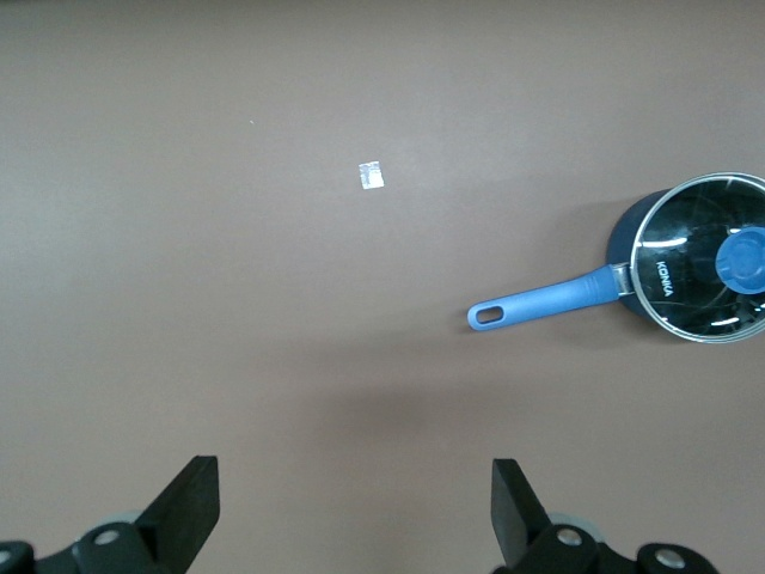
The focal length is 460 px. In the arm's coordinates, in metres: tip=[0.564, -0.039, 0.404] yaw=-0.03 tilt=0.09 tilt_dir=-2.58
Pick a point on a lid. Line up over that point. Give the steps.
Lid: pixel (697, 262)
Spot straight below the gripper: (402, 297)
Error right in the image ≈ 0.293 m
Error up in the image ≈ 0.045 m
Image right, in the arm's axes = (cos(yaw), sin(yaw)) = (cos(-0.03), sin(-0.03)) = (1.000, -0.030)
Image up, in the arm's axes = (-sin(yaw), cos(yaw)) = (0.030, 1.000)
Move = error right × image right + error up × image up = 0.293 × (1.000, -0.030) + 0.045 × (0.030, 1.000) = (0.294, 0.036) m
Target = tip + move = (0.564, -0.039) + (0.294, 0.036) = (0.858, -0.003) m
Length of the move = √(0.294² + 0.036²) = 0.296 m
Lined up before moving (within 0.02 m)? 0.296 ≥ 0.02, so no
